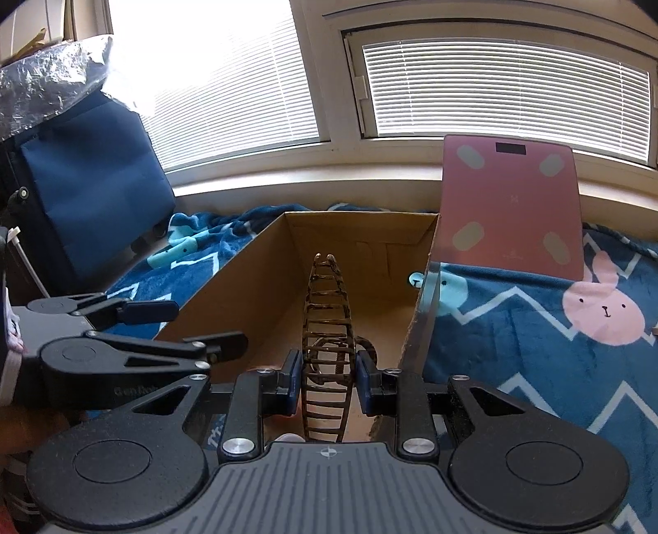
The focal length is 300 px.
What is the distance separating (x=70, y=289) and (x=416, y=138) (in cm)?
85.7

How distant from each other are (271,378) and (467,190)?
48.8cm

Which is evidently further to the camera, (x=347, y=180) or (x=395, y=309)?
(x=347, y=180)

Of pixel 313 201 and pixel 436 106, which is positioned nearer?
pixel 436 106

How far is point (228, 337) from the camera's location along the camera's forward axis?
0.190 m

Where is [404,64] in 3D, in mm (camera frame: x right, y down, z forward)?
(154, -440, 485)

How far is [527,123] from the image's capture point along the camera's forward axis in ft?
1.478

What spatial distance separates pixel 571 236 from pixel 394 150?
390 millimetres

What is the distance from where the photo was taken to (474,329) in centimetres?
34.9

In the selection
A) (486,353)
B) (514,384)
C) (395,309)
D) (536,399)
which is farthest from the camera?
(395,309)

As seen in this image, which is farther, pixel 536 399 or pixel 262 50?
pixel 262 50

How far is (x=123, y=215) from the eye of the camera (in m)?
0.636

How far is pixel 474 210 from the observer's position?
0.458m

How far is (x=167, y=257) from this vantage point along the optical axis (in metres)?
0.660

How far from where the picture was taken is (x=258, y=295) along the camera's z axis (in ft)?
1.261

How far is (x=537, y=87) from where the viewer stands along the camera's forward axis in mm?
394

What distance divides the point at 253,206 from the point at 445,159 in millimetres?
463

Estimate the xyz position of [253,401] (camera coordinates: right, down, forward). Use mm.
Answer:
(-20, 31, 76)

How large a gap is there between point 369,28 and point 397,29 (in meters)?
0.058

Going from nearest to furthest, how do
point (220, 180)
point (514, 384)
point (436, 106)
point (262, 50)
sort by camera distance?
point (514, 384) → point (436, 106) → point (262, 50) → point (220, 180)

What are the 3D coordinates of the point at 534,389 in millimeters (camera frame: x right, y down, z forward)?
(221, 113, 260)

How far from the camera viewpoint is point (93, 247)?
57.0 centimetres

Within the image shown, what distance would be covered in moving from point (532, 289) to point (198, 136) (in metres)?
0.939
